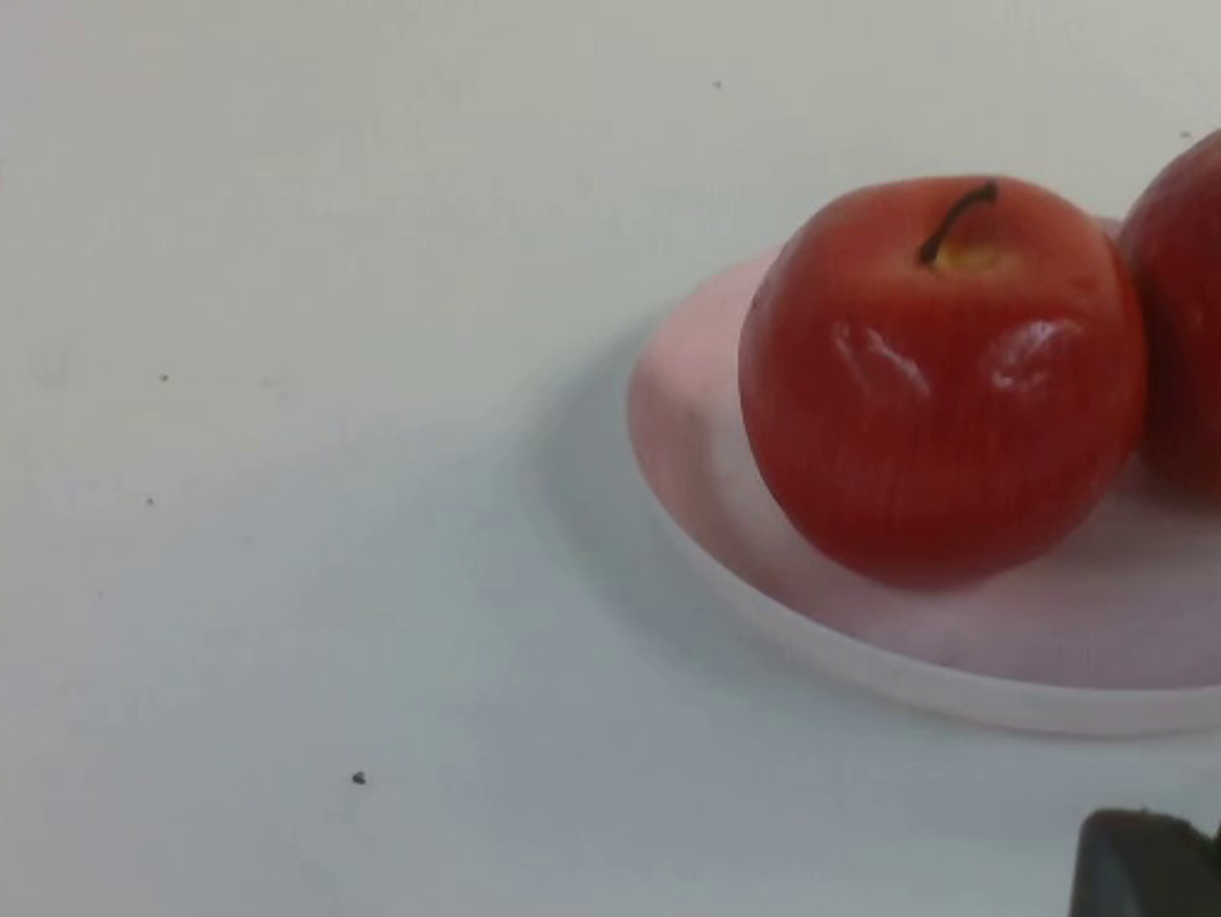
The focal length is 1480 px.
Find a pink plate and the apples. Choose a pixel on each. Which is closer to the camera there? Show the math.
Pink plate: at (1004, 675), depth: about 29.5 cm
Apples: at (937, 371), depth: about 26.4 cm
Depths: 26.4 < 29.5
Answer: apples
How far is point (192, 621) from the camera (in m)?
0.319
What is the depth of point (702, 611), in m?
0.314
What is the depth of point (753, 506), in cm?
33.7
